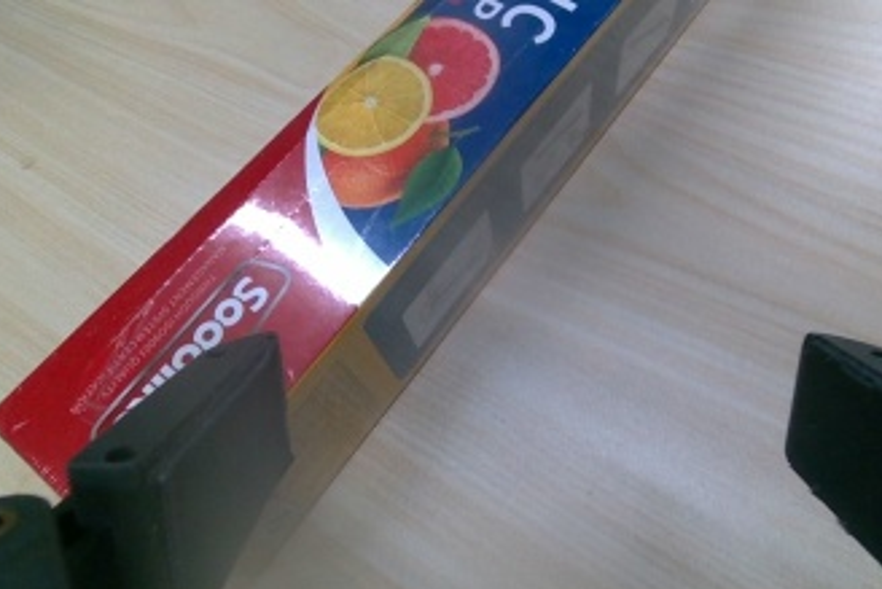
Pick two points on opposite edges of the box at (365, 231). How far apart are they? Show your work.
Real span: about 6.4 cm
Opposite edges: (275, 141), (452, 318)
Apparent span = sqrt((452 - 275)^2 + (318 - 141)^2) = 250 px
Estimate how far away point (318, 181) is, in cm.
13.4
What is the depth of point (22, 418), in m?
0.119
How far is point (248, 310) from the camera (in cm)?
12.3
